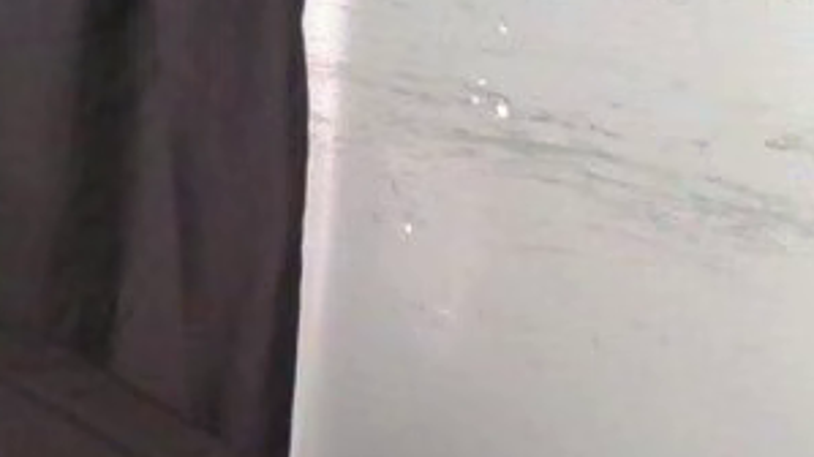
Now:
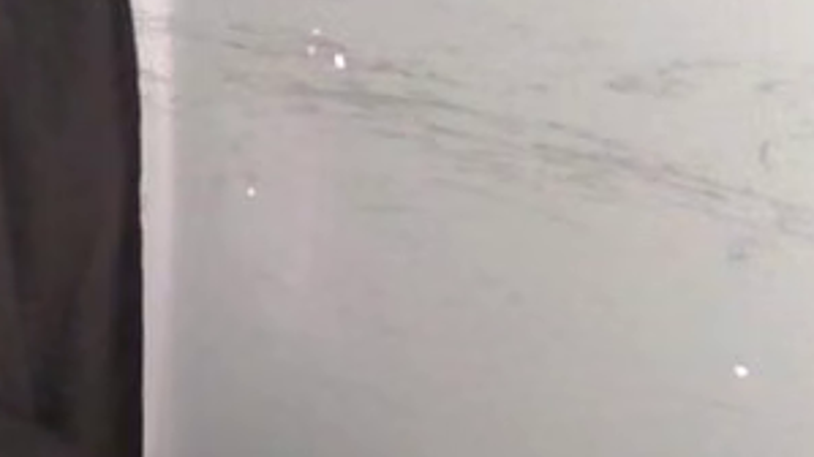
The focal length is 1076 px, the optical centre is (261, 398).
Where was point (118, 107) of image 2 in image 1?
[287, 146]
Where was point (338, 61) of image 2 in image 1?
[501, 110]
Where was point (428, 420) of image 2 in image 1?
[572, 450]
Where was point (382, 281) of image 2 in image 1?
[533, 317]
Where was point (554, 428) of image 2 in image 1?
out of view
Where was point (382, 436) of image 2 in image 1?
out of view
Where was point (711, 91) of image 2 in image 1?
out of view
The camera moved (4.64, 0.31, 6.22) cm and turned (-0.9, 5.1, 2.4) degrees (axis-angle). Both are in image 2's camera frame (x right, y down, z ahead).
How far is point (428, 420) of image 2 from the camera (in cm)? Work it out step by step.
Same point in image 1: (572, 450)
Lens distortion: small
Without the rotation = (572, 450) rotated by (0.9, -5.1, -2.4) degrees = (472, 421)
Parallax in x = 472 − 428 = 44 px
Pixels from centre = 472 − 261 = 211 px
Depth = (focal length × move right − pixels from centre × move ahead) / parallax = (1076 × 4.64 − 211 × 6.22) / 44 = (4992.64 − 1312.42) / 44 = 3680.22 / 44 = 83.6 cm
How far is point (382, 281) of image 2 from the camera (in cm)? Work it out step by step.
Same point in image 1: (533, 317)
Lens distortion: small
Without the rotation = (533, 317) rotated by (0.9, -5.1, -2.4) degrees = (430, 292)
Parallax in x = 430 − 382 = 48 px
Pixels from centre = 430 − 261 = 169 px
Depth = (focal length × move right − pixels from centre × move ahead) / parallax = (1076 × 4.64 − 169 × 6.22) / 48 = (4992.64 − 1051.18) / 48 = 3941.46 / 48 = 82.1 cm
